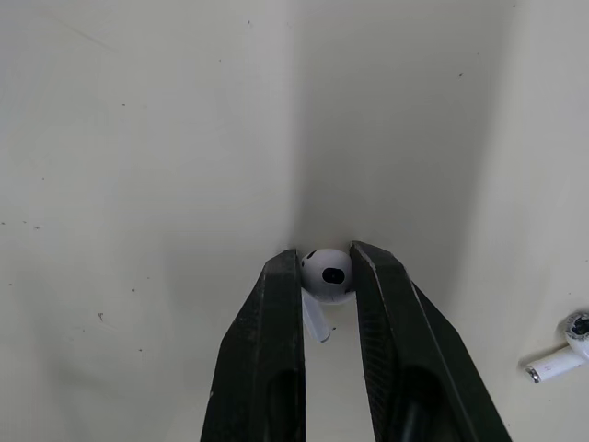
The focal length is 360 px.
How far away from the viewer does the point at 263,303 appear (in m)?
0.072

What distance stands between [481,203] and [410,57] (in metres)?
0.044

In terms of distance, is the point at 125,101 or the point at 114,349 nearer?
the point at 125,101

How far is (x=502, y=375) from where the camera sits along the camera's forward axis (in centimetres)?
12.8

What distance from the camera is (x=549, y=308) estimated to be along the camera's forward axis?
0.116m

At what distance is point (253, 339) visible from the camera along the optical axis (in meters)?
0.066

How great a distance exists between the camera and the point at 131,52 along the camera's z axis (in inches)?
3.09

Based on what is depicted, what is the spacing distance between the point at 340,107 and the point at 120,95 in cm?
5.1

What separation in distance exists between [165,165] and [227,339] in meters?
0.046

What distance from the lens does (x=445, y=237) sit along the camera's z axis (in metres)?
0.103

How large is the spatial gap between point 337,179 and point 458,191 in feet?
0.111

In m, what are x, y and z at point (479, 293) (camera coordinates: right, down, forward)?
(0.057, 0.022, 0.111)

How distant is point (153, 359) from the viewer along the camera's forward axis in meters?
0.112

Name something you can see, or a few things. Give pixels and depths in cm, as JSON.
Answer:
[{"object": "white earbud", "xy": [327, 273], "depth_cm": 9.1}]

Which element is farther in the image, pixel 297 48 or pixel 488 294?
pixel 488 294

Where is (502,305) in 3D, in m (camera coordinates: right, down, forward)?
(0.066, 0.027, 0.115)

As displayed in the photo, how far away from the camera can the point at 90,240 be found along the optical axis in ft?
0.314
